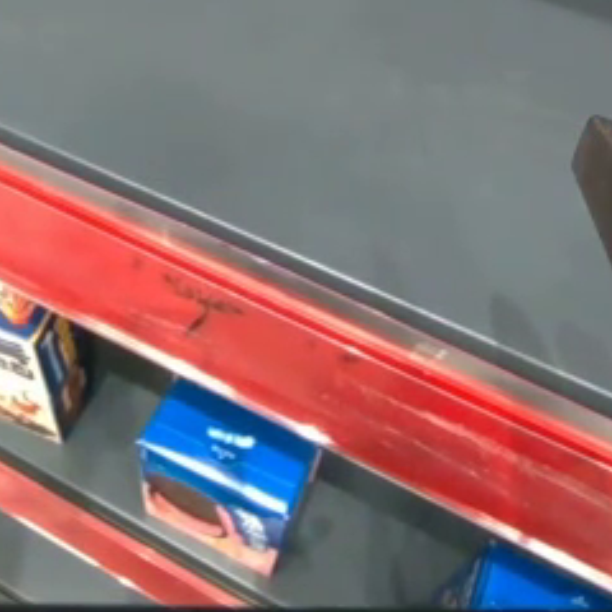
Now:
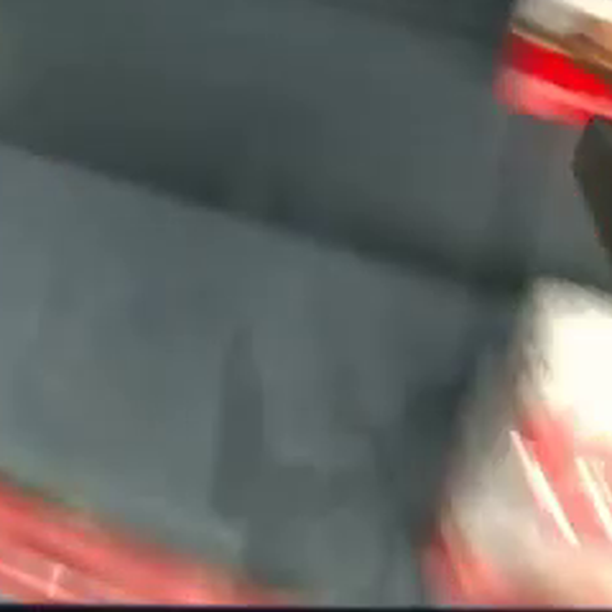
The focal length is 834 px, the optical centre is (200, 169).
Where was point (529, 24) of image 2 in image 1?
out of view
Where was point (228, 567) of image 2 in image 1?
out of view
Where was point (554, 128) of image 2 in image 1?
out of view
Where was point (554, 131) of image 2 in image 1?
out of view
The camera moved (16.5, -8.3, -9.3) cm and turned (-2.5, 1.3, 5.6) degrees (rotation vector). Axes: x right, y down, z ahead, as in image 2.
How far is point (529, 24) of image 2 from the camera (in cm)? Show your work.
Match in image 1: out of view, so can't triangulate
Depth by eye ≈ 39.3 cm
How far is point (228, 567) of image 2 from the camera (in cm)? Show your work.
Match in image 1: out of view, so can't triangulate
Depth by eye ≈ 31.4 cm
